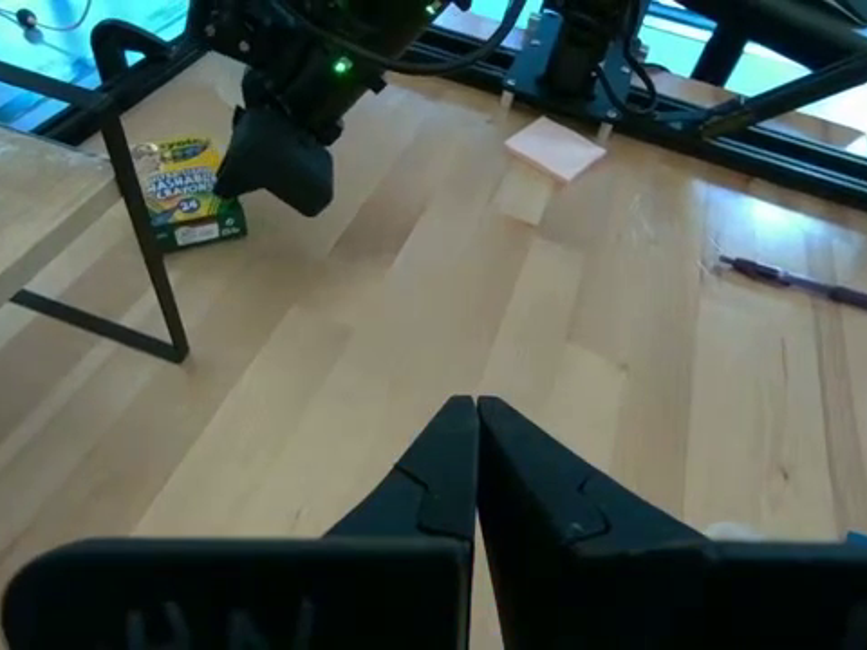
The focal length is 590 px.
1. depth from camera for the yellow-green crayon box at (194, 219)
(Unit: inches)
The yellow-green crayon box at (194, 219) sits about 16.4 inches away.
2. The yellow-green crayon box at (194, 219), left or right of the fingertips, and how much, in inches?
My estimate is 6.8 inches left.
